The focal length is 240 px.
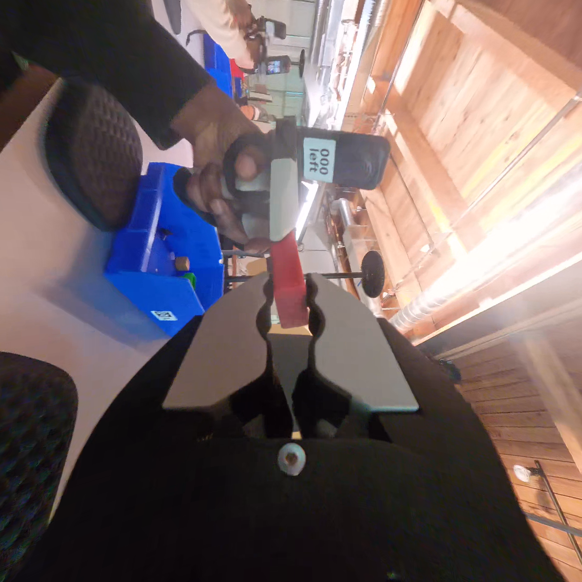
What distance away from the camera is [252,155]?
164 millimetres

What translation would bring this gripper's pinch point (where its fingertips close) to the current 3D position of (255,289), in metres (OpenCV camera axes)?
(-0.016, 0.008, -0.034)

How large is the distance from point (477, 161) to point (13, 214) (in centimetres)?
375.5

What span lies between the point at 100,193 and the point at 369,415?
1.122ft

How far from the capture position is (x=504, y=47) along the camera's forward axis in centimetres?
207.8

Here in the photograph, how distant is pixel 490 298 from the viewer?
232.8 cm

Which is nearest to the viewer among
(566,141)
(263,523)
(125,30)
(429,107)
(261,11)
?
(263,523)

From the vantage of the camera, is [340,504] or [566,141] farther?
[566,141]

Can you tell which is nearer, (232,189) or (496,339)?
(232,189)

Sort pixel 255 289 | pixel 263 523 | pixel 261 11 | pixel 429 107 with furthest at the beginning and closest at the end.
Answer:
pixel 261 11
pixel 429 107
pixel 255 289
pixel 263 523

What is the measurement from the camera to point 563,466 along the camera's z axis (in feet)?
6.87

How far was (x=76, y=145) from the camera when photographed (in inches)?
9.29

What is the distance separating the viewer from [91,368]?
27.6 centimetres

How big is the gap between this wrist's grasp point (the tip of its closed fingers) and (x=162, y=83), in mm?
203

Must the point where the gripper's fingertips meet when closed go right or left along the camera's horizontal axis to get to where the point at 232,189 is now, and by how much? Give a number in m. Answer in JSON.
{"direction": "left", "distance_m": 0.046}

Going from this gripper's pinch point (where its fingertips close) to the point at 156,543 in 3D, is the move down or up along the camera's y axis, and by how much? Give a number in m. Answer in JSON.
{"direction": "down", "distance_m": 0.049}

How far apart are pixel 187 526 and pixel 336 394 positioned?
0.04 m

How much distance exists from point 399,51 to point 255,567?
235.14 inches

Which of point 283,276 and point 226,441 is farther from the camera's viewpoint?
point 283,276

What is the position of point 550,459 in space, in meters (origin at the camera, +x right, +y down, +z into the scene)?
(2.315, 1.505, 2.175)

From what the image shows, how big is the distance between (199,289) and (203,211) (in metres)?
0.41

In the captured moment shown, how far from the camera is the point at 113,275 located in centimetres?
29.9

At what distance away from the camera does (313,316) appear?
0.334 feet

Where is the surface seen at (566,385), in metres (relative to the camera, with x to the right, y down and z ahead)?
(2.233, 0.767, 1.977)

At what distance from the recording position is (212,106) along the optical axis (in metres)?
0.21

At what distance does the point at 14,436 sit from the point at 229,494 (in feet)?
0.75

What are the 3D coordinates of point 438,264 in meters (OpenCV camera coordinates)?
(2.087, -0.375, 3.456)
